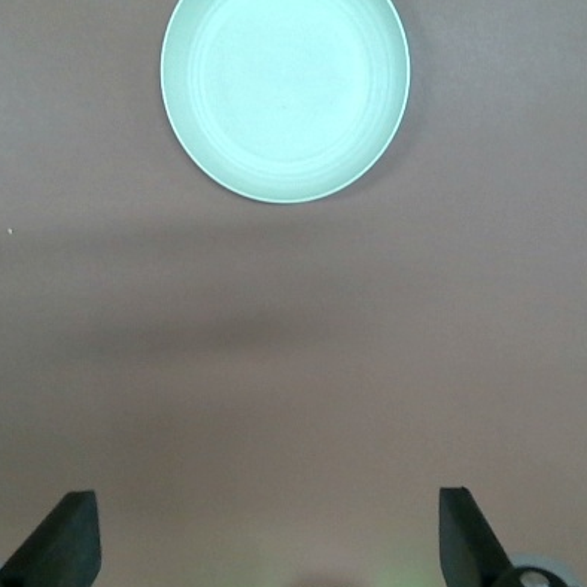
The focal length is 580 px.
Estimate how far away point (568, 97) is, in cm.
52.3
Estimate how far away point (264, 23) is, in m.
0.521
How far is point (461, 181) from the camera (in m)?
0.550
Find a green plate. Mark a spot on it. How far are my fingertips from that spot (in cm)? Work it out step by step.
Where the fingertips would meet: at (269, 498), depth: about 16.4 cm
Green plate: at (285, 55), depth: about 52.8 cm
Ahead = object depth - fingertip depth = 52.8 - 16.4 = 36.4 cm
Right of the fingertips: about -1.0 cm
Down from the fingertips: about -27.3 cm
Distance = sqrt(ahead^2 + right^2 + down^2) = sqrt(36.4^2 + (-1.0)^2 + (-27.3)^2) = 45.5 cm
